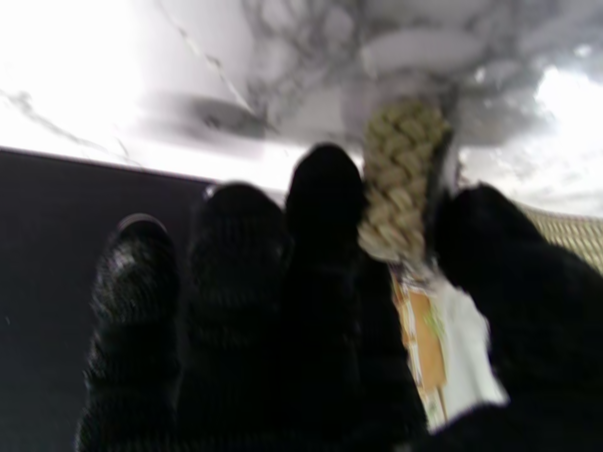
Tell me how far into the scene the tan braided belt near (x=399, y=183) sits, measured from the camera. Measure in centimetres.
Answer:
7.5
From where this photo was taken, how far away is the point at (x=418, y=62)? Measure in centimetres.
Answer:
6.5
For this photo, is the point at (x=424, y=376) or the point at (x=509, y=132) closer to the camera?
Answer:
point at (x=509, y=132)
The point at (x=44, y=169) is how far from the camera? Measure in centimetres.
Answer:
13.5
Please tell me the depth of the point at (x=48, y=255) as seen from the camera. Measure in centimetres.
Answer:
13.3
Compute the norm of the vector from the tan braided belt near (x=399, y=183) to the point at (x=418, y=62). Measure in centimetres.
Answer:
2.4
